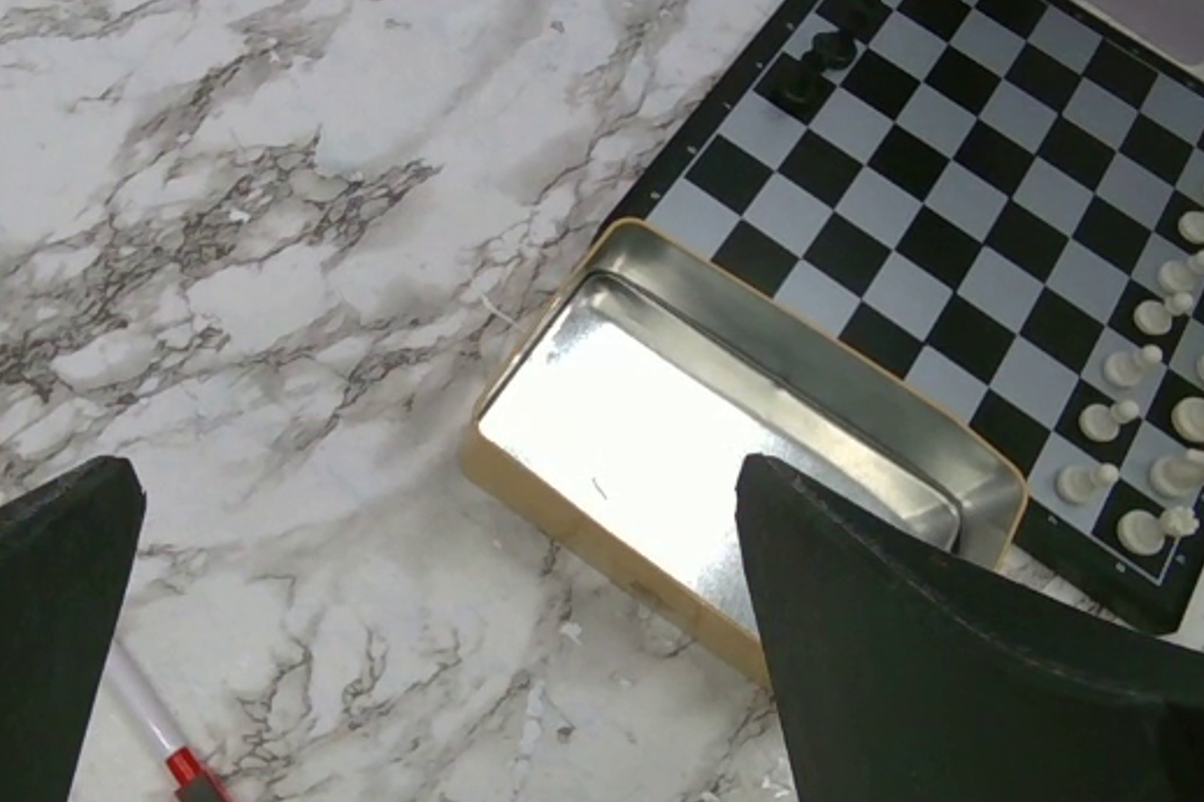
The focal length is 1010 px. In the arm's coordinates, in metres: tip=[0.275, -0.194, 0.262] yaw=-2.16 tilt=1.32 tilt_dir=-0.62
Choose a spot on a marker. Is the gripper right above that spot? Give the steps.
Marker: pixel (203, 793)
Spot straight below the gripper: (383, 690)
Error right in the image ~ -0.060 m
Error up in the image ~ -0.036 m
Image right, in the arm's axes = (cos(yaw), sin(yaw)) = (cos(-2.16), sin(-2.16)) = (-0.556, -0.831)
Image up, in the arm's axes = (-sin(yaw), cos(yaw)) = (0.831, -0.556)
Move = error right * image right + error up * image up = -0.060 * (-0.556, -0.831) + (-0.036) * (0.831, -0.556) = (0.003, 0.070) m
New position = tip + move = (0.275, -0.194) + (0.003, 0.070) = (0.278, -0.124) m
Length of the move = sqrt(0.003**2 + 0.070**2) = 0.070 m
Lined up (within 0.02 m)? 0.070 >= 0.02, so no
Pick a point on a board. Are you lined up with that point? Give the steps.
Board: pixel (949, 205)
Spot straight below the gripper: (383, 690)
Error right in the image ~ 0.253 m
Error up in the image ~ 0.211 m
Image right, in the arm's axes = (cos(yaw), sin(yaw)) = (cos(-2.16), sin(-2.16)) = (-0.556, -0.831)
Image up, in the arm's axes = (-sin(yaw), cos(yaw)) = (0.831, -0.556)
Move = error right * image right + error up * image up = 0.253 * (-0.556, -0.831) + 0.211 * (0.831, -0.556) = (0.035, -0.328) m
New position = tip + move = (0.275, -0.194) + (0.035, -0.328) = (0.310, -0.522) m
Length of the move = sqrt(0.035**2 + (-0.328)**2) = 0.330 m
Lined up (within 0.02 m)? 0.330 >= 0.02, so no
